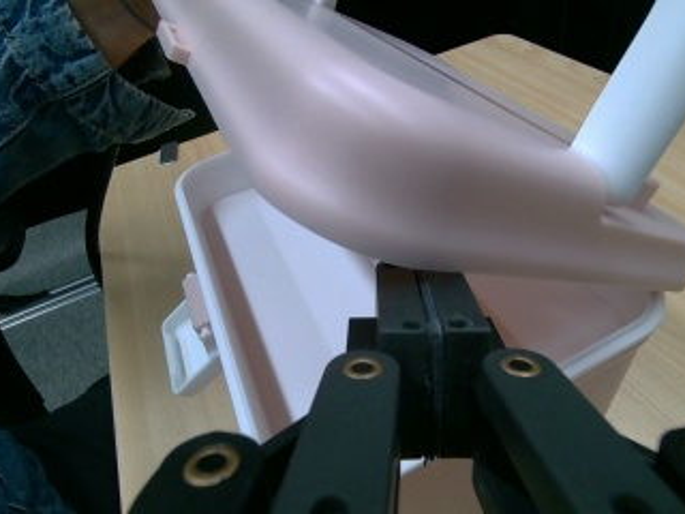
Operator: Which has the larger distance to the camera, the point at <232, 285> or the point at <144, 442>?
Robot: The point at <144, 442>
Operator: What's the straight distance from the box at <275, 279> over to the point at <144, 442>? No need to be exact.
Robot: 154 millimeters
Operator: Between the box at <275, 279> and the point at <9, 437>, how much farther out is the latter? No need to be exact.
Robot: 140 millimeters
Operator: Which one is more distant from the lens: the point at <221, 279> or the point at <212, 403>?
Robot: The point at <212, 403>
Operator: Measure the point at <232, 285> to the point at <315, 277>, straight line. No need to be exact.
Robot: 42 millimeters
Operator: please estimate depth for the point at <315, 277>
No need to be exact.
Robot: 235 millimeters
